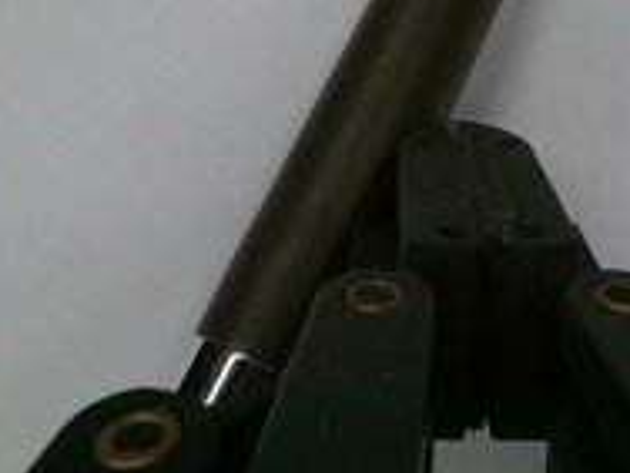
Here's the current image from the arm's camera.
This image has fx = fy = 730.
distance from camera to the handle located at (397, 75): 9.3 centimeters
the spot at (175, 11) to the handle located at (397, 75) straight line: 5.6 centimeters
farther from lens, the spot at (387, 122) or the spot at (41, 347): the spot at (41, 347)
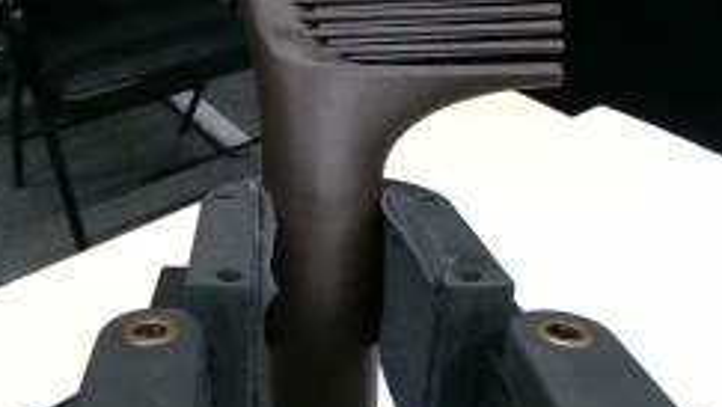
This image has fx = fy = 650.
distance from camera to the dark brown comb located at (322, 158): 9.8 centimeters
the spot at (69, 114) to the dark brown comb located at (322, 158) straight line: 97.9 centimeters
farther from lens, the spot at (233, 236) or the spot at (117, 60): the spot at (117, 60)
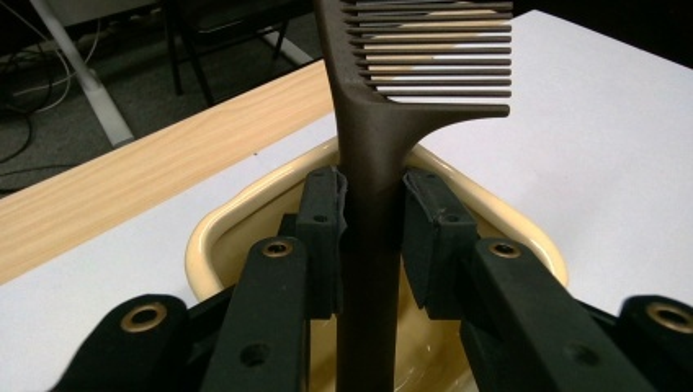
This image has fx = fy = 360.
distance from camera to the spot at (616, 106): 31.3 centimeters
the spot at (625, 187) to the dark brown comb located at (384, 123) straight line: 24.9 centimeters
farther from lens, the dark brown comb located at (384, 123) or the spot at (67, 198): the spot at (67, 198)
